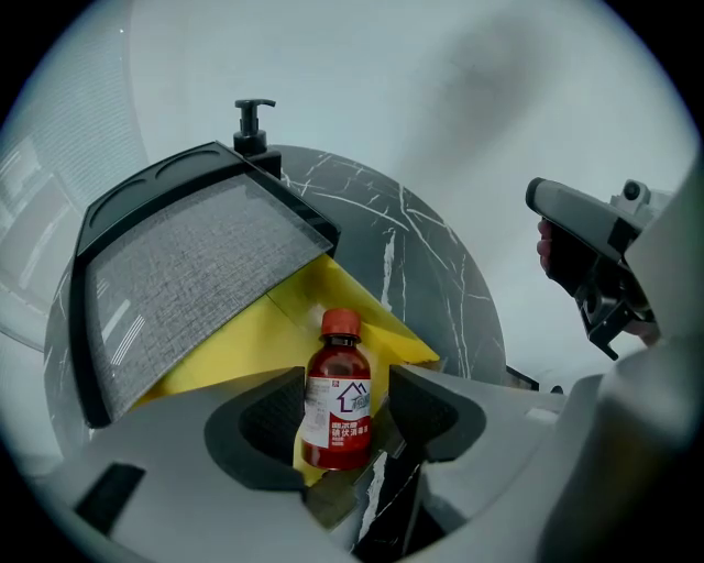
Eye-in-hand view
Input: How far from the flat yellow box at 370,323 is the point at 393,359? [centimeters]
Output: Around 4.2 centimeters
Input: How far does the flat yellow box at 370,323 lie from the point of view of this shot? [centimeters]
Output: Around 15.3 centimeters
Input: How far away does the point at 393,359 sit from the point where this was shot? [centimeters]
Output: Around 15.0 centimeters
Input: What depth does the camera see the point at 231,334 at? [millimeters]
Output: Around 122 millimeters
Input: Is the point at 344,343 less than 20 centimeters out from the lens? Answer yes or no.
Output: Yes
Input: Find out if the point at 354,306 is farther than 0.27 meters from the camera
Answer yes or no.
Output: No
